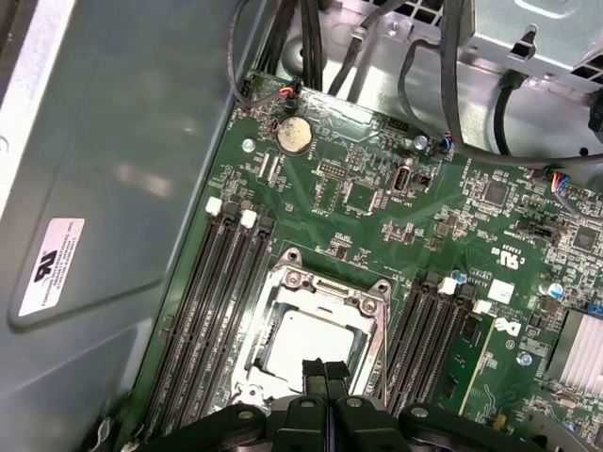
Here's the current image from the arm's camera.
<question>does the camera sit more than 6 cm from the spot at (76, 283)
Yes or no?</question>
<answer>yes</answer>
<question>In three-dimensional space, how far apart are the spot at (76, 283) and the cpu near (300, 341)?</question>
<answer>12.2 cm</answer>
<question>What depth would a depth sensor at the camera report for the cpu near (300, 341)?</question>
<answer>21.2 cm</answer>
